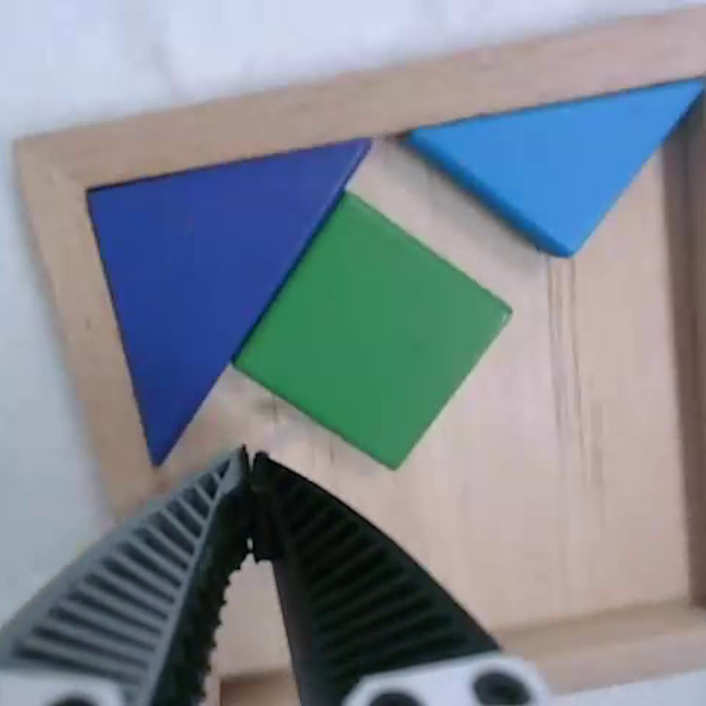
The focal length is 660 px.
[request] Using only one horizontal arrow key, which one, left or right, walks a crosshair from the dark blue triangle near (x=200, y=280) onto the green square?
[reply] right
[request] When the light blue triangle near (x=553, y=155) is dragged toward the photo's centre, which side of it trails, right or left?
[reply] right
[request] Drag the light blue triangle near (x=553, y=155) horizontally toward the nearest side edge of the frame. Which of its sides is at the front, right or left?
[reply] right
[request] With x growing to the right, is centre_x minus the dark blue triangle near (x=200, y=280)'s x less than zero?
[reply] no
